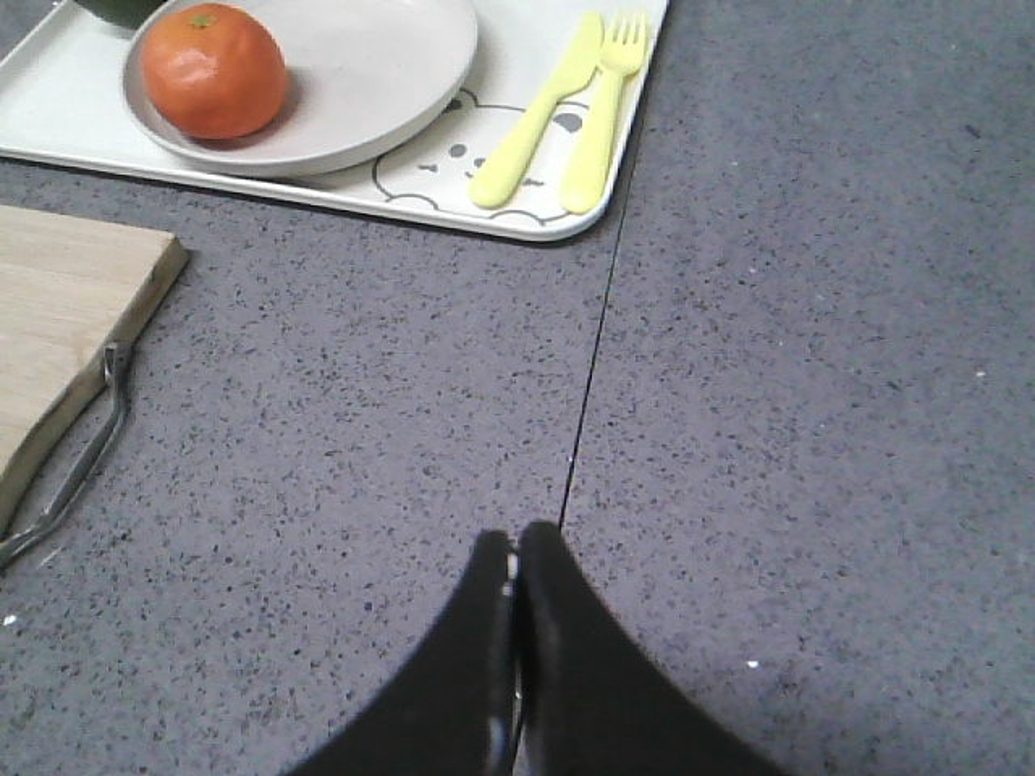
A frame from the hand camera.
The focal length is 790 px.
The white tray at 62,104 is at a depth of 471 mm.
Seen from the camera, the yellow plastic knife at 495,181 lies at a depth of 402 mm.
